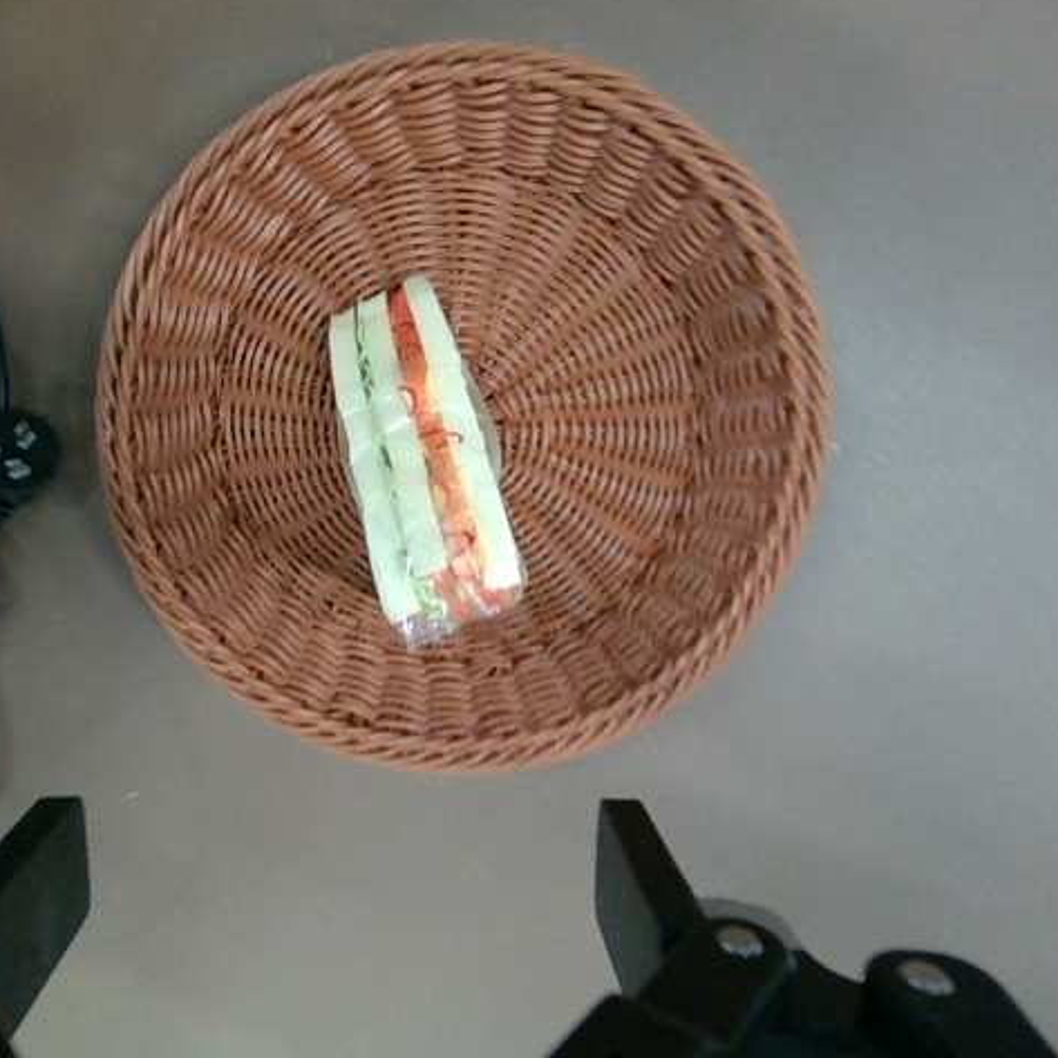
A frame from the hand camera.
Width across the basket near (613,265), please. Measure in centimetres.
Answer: Somewhere near 28.8 centimetres.
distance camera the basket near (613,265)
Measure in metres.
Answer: Its depth is about 0.370 metres.
